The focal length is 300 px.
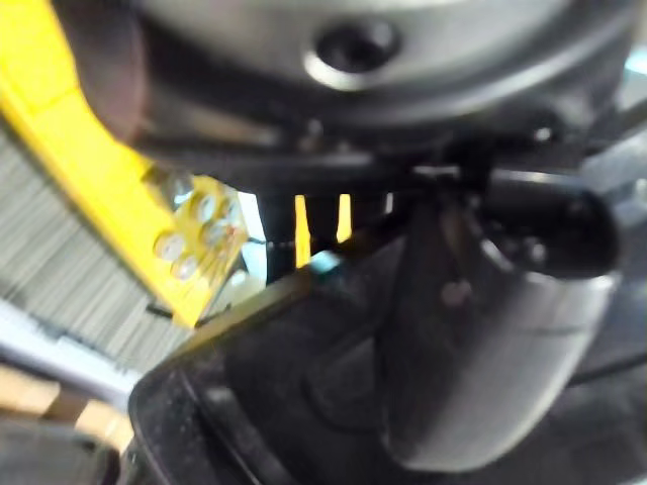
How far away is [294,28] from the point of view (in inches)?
1.61

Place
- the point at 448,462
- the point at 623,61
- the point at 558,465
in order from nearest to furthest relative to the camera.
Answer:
the point at 623,61
the point at 448,462
the point at 558,465

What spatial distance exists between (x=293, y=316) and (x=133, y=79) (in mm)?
64

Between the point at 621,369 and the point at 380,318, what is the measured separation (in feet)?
0.244

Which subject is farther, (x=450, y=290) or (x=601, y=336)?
(x=601, y=336)

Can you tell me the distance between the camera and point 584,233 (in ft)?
0.153

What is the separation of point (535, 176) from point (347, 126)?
0.031 meters

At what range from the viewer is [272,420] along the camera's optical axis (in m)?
0.110

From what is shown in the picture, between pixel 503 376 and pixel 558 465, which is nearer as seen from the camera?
pixel 503 376

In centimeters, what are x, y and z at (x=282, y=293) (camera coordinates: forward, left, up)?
(8.7, 1.6, -1.0)

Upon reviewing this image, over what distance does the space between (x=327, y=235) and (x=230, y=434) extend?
3.27 inches

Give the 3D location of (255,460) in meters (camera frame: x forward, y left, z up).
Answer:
(0.115, 0.031, -0.077)

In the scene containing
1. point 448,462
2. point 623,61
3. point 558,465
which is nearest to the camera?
point 623,61

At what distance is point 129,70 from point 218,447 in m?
0.123

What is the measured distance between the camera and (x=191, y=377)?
10.2cm

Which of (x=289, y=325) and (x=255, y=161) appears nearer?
(x=255, y=161)

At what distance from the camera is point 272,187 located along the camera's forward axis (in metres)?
0.071

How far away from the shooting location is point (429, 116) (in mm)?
48

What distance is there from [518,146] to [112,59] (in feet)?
0.212

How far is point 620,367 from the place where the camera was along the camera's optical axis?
0.089 meters

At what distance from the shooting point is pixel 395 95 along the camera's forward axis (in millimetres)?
46

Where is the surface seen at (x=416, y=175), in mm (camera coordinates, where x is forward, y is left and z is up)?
(61, -16, 17)

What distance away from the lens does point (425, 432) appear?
2.75 inches
